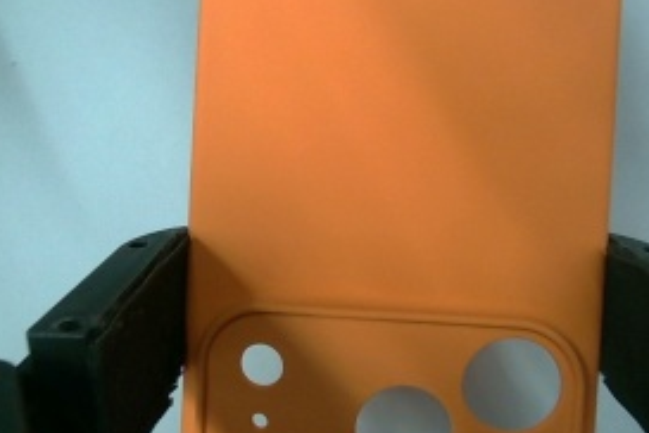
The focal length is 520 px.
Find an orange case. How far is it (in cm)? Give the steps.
Pixel: (407, 82)
Edge pixels: (190, 210), (604, 225)
Apparent size = sqrt((604 - 190)^2 + (225 - 210)^2) = 414 px
True size: about 6.2 cm
Depth = focal length * true size / apparent size = 520 * 6.2 / 414 = 7.8 cm
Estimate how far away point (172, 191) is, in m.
0.163
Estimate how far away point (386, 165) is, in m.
0.078
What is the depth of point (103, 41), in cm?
17.3
